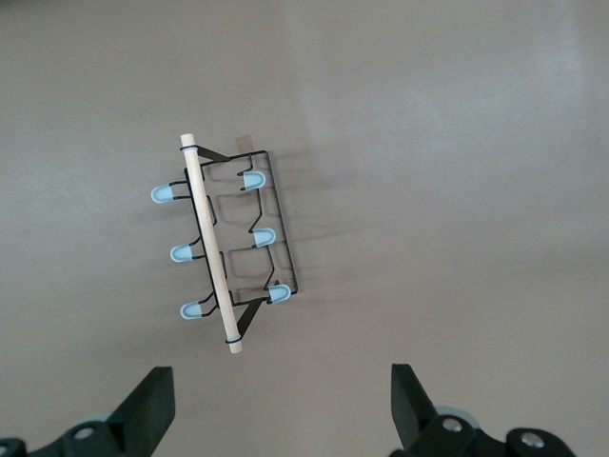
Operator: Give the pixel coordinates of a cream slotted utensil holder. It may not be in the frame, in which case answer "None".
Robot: None
Operator: How far off is the cup holder seen at <212, 248> from whoever took this picture? Use a full sentence. It may not be in the frame, in which case answer "None".
Robot: The z-distance from the camera to the cup holder seen at <212, 248> is 410 mm.
